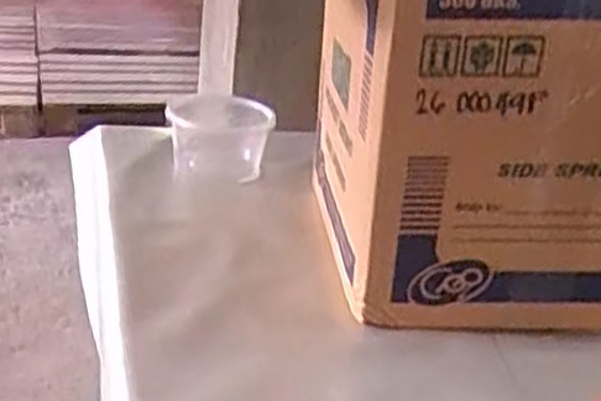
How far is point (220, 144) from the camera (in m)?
0.929
